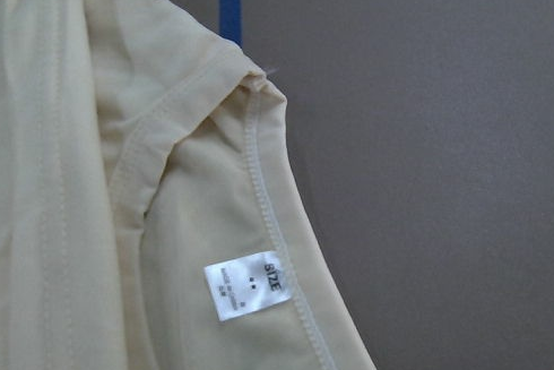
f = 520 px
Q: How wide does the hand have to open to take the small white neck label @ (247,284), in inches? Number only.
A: 1.0
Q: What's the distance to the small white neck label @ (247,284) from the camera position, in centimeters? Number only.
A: 18.4
